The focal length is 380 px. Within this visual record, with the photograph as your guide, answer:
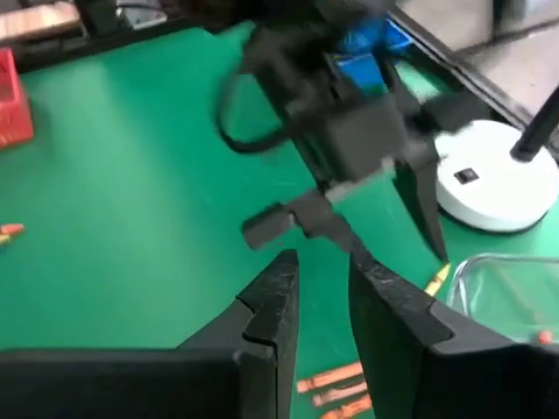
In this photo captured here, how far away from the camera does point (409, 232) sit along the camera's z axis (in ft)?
1.165

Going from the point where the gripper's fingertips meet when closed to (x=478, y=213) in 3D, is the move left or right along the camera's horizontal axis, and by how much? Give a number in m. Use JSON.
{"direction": "right", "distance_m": 0.164}

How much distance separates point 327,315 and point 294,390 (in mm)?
64

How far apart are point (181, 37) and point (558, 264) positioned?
0.555 m

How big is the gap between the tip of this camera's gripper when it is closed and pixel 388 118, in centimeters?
12.4

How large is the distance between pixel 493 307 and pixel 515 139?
0.180 m

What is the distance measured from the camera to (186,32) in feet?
1.888

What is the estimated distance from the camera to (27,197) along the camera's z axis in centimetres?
40.2

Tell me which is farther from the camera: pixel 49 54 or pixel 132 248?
pixel 49 54

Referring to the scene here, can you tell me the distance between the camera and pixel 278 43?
9.13 inches

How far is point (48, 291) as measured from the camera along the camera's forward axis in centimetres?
33.9

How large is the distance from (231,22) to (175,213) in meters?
0.200

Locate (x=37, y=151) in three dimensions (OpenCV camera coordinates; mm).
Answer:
(-276, -66, 440)

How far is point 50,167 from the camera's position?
0.426 m

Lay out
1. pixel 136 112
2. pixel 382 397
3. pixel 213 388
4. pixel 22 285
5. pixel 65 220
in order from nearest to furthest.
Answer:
pixel 213 388 → pixel 382 397 → pixel 22 285 → pixel 65 220 → pixel 136 112

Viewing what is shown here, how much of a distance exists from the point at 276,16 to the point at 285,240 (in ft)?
0.651

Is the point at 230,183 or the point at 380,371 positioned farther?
the point at 230,183

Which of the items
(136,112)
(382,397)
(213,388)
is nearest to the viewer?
(213,388)

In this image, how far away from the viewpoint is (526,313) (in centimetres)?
30.5

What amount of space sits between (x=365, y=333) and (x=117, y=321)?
28.6cm

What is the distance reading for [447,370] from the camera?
55 millimetres

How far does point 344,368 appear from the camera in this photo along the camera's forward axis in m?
0.286

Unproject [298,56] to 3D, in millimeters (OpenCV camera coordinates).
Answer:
(12, -94, 232)

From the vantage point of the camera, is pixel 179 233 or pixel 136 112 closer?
pixel 179 233

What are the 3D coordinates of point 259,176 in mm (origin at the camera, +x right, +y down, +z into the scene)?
(-21, -35, 403)

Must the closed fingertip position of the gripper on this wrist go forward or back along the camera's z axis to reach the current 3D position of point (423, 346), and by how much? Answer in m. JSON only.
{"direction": "back", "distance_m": 0.047}

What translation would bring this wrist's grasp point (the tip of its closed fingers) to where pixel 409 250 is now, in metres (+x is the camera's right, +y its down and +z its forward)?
(0.105, 0.020, 0.235)
